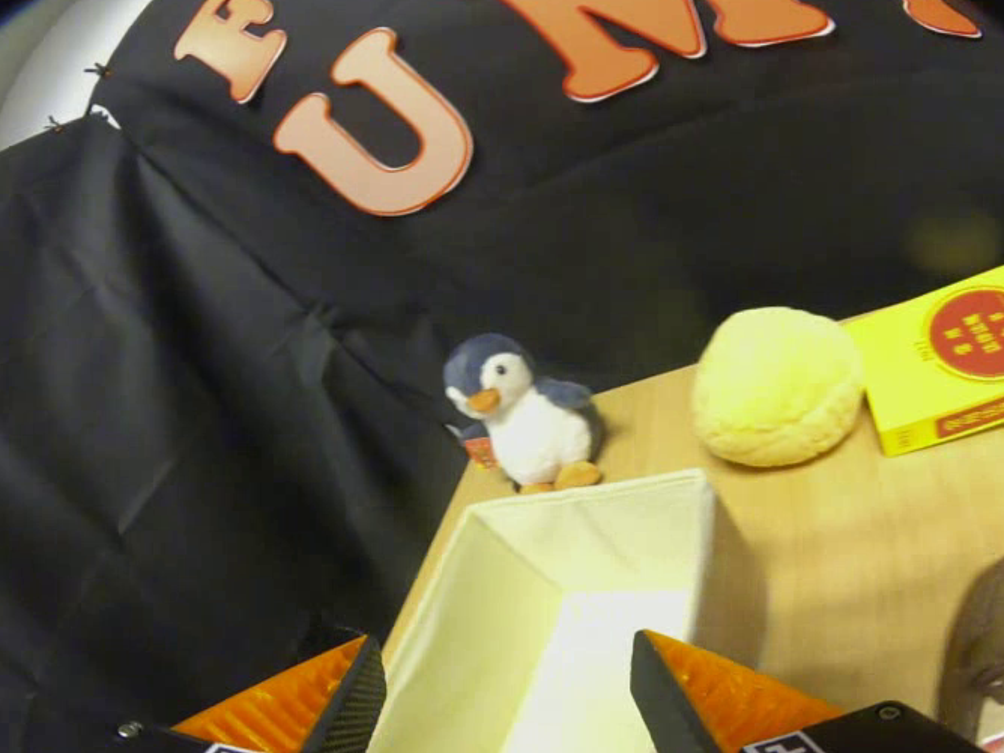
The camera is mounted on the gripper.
Tell me how far into the scene the yellow ball near [776, 385] sits, measured from the camera. A rough figure will do.
=> 33 centimetres, roughly.
What is the maximum extent of the penguin toy near [520, 411]? A rough figure will do.
=> Estimated 21 centimetres.
From this vantage point, how far off is the open storage box near [580, 543]? A rough figure will do.
=> About 35 centimetres from the camera.
Camera distance of the penguin toy near [520, 411]? A rough figure will do.
=> Estimated at 51 centimetres.
